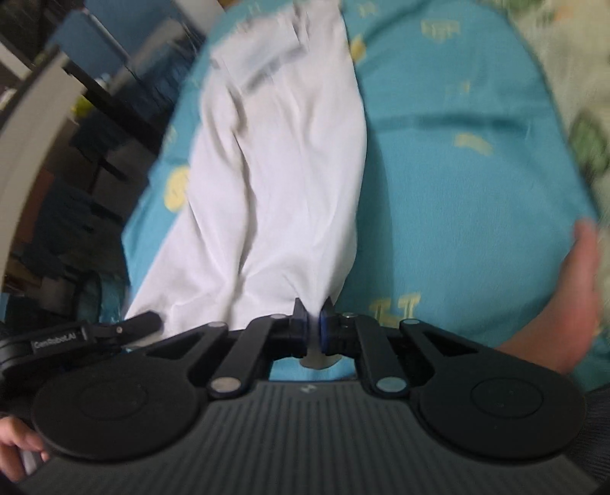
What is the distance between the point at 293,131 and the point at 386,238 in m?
0.156

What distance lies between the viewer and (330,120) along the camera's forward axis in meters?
0.282

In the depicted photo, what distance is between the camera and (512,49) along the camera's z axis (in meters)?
0.280

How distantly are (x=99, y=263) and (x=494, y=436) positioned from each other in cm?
158.3

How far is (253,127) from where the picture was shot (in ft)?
1.139

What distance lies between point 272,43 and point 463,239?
459mm

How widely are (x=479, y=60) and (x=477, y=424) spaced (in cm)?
44.5

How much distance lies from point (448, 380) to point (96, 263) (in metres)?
1.607

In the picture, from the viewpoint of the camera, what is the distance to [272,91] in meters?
0.364

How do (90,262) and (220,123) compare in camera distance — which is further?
(90,262)

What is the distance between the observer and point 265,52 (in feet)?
1.392

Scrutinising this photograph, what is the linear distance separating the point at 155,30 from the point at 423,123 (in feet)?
4.537

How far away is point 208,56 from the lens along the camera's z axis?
0.596 m

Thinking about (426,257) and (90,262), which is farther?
(90,262)

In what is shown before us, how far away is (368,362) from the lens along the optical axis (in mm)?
67

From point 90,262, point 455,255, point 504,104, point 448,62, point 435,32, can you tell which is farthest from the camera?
point 90,262

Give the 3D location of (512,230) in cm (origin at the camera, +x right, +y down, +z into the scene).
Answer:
(17.7, -0.6, 20.2)

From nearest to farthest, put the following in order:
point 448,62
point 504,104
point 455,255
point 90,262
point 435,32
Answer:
point 455,255 < point 504,104 < point 448,62 < point 435,32 < point 90,262

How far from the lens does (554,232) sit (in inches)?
7.30

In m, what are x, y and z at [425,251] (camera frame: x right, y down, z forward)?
(0.097, 0.012, 0.224)

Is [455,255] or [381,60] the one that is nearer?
[455,255]

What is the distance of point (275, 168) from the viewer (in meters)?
0.295

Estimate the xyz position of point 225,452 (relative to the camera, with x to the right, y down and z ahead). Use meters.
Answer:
(-0.015, 0.038, 0.038)
